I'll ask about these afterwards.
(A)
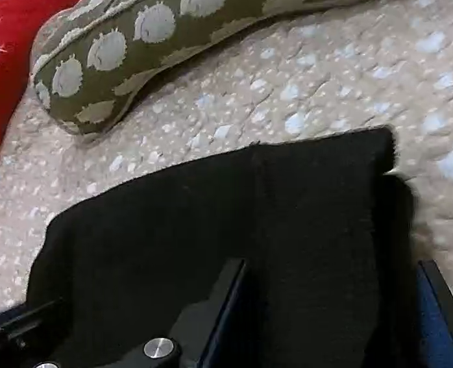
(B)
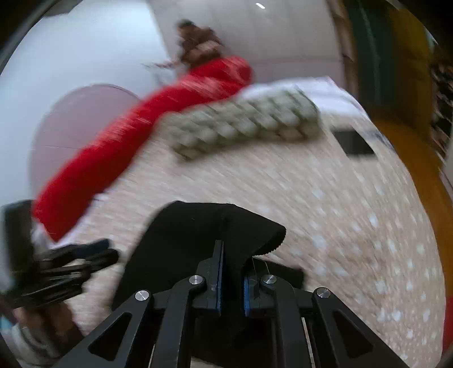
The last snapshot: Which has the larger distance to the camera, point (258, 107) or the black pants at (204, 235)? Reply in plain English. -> Point (258, 107) is the farther one.
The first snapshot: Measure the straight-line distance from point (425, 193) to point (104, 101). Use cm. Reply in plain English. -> 30.5cm
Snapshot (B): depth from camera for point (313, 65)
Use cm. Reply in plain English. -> The depth is 130.4cm.
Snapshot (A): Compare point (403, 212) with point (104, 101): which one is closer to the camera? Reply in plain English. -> That would be point (403, 212).
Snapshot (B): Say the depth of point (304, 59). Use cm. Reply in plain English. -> That's 129.4cm.
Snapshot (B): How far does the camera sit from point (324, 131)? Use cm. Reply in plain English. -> Maybe 39.4cm.
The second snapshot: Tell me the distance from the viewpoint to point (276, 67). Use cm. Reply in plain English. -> 148.9cm, roughly.
